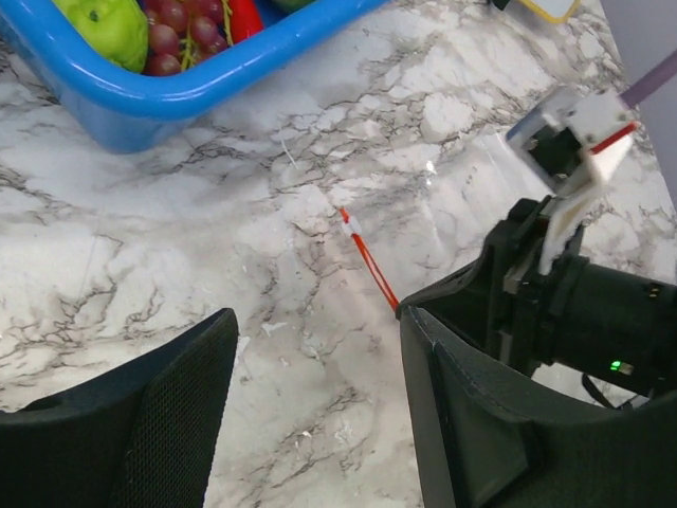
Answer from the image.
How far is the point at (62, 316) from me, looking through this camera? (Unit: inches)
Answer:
Approx. 10.2 inches
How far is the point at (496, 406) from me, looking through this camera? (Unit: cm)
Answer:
Approx. 7.0 centimetres
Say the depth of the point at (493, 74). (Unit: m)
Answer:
Approx. 0.506 metres
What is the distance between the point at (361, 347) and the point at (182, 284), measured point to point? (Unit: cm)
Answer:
Approx. 13.8 centimetres
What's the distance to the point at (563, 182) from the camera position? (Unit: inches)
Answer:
Approx. 7.8 inches
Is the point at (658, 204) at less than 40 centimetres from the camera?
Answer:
No
